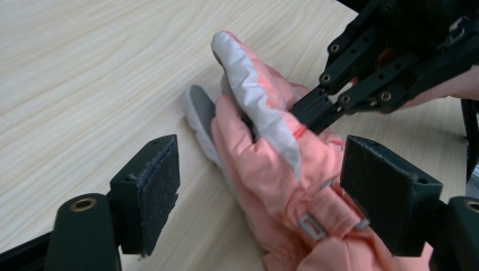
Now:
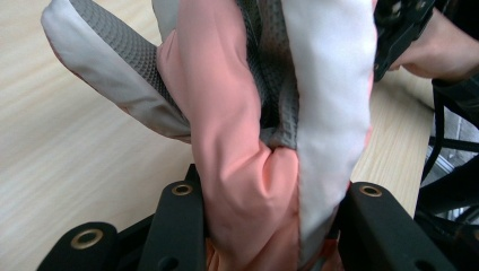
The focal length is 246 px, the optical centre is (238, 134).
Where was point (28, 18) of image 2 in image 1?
[12, 55]
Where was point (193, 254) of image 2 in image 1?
on the gripper
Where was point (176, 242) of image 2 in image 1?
on the gripper
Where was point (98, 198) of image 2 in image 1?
hidden
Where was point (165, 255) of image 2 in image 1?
on the gripper
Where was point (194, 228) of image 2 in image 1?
on the gripper
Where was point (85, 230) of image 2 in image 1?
on the gripper
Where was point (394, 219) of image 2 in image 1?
on the gripper
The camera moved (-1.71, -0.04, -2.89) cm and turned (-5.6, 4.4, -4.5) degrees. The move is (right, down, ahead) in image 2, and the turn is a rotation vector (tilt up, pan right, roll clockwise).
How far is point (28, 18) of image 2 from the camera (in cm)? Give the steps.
In image 1: (12, 55)
Lens distortion: small
With the camera's turn undone = (12, 55) rotated by (5.6, -4.4, 4.5) degrees = (-28, -1)
Disparity in x = -28 - 28 = -56 px
Pixels from centre = -28 - 238 = -266 px
Depth = (focal length * move right - pixels from centre * move ahead) / disparity = (246 * (-1.71) - (-266) * (-2.89)) / (-56) = (-420.66 - 768.74) / (-56) = -1189.4 / (-56) = 21.2 cm
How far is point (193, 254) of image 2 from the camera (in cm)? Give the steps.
In image 1: it moves with the camera, so can't triangulate
Depth: about 5.2 cm
